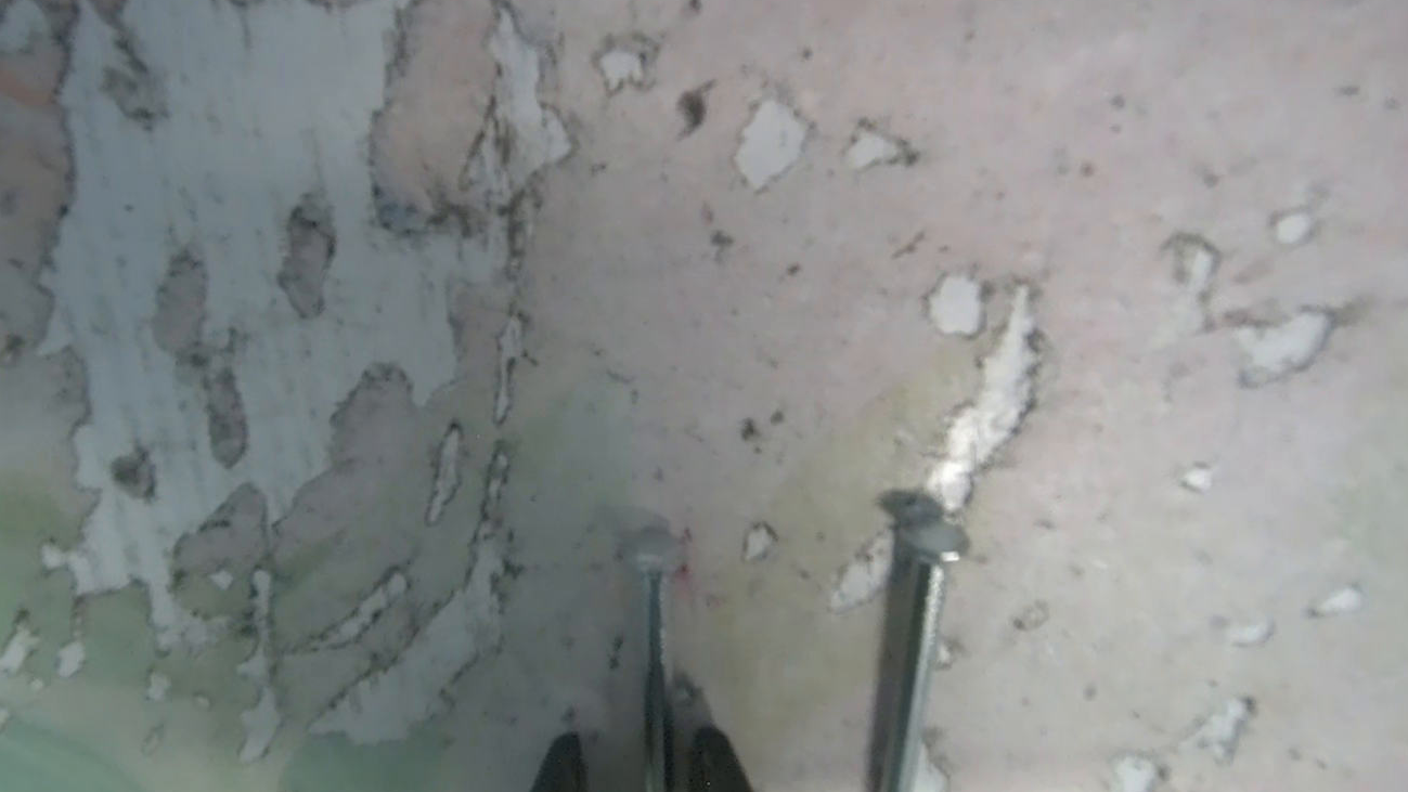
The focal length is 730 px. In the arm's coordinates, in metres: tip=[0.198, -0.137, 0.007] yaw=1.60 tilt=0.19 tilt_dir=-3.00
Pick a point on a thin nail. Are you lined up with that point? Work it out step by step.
Thin nail: pixel (655, 705)
Spot straight below the gripper: (634, 746)
Offset right in the image ≈ 0.002 m
Offset up in the image ≈ 0.007 m
Image right, in the arm's axes = (cos(yaw), sin(yaw)) = (cos(1.60), sin(1.60)) = (-0.029, 1.000)
Image up, in the arm's axes = (-sin(yaw), cos(yaw)) = (-1.000, -0.029)
Move = offset right × image right + offset up × image up = 0.002 × (-0.029, 1.000) + 0.007 × (-1.000, -0.029) = (-0.007, 0.002) m
Goal = tip + move = (0.198, -0.137) + (-0.007, 0.002) = (0.191, -0.135) m
Distance to move = √((-0.007)² + 0.002²) = 0.007 m
Lined up (within 0.02 m)? 0.007 < 0.02, so yes
